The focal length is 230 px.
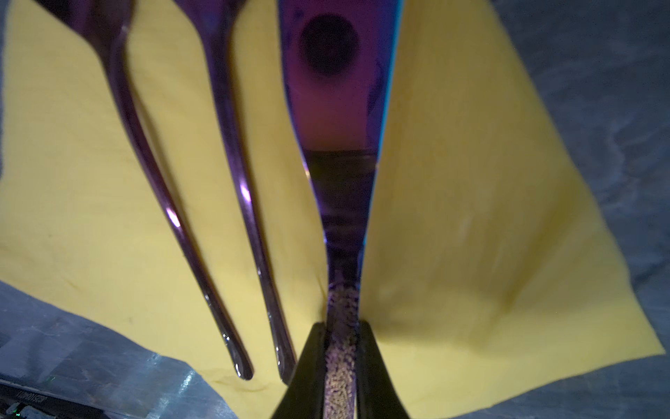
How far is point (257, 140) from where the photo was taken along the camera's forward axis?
6.4cm

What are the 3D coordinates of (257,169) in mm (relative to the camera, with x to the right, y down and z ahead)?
(-24, -9, 68)

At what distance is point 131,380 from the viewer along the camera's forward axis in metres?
0.192

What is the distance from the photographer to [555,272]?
0.070 meters

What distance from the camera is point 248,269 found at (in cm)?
9.2

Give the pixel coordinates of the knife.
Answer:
(333, 108)

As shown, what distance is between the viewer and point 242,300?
0.103 metres

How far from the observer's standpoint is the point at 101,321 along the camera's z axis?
129 mm

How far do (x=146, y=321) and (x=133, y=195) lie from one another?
0.266 feet

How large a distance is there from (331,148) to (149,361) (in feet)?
0.670

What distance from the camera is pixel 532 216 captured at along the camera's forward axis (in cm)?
6.3

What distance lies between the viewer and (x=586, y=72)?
0.047 m

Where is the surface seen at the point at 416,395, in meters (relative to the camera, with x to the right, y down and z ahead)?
(0.037, 0.087, 0.113)

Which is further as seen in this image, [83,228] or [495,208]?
[83,228]

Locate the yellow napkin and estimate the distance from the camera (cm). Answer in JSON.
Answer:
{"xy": [453, 217], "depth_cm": 6.7}

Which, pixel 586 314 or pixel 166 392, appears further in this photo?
pixel 166 392

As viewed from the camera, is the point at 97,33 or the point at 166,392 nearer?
the point at 97,33

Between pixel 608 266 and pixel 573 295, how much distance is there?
1.3 cm

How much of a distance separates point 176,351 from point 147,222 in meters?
0.093
